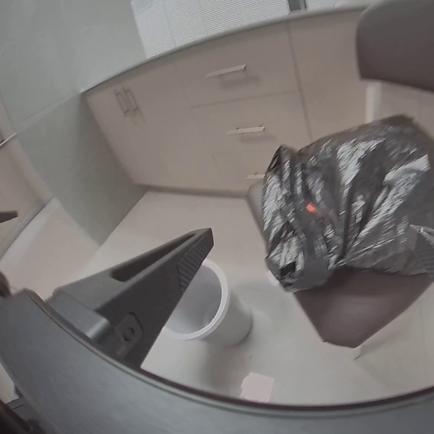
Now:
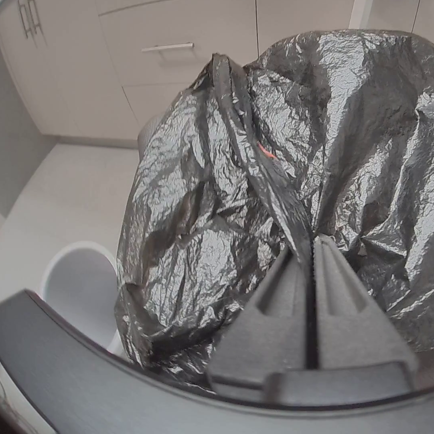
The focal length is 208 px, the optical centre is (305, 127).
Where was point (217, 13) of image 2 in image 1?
[277, 107]
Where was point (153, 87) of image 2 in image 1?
[235, 155]
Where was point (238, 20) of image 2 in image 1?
[291, 110]
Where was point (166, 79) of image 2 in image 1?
[245, 150]
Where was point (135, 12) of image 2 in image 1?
[219, 107]
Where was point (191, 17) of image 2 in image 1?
[260, 110]
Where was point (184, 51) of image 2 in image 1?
[258, 133]
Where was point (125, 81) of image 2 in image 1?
[214, 151]
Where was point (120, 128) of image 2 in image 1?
[208, 182]
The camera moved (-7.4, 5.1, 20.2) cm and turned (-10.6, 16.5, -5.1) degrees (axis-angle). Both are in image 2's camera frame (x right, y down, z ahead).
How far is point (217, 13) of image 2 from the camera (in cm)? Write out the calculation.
Match in image 1: (277, 107)
Lens distortion: too large to triangulate
Depth ≈ 41.5 cm
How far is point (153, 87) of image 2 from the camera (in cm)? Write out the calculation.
Match in image 1: (235, 155)
Lens distortion: too large to triangulate
Depth ≈ 51.9 cm
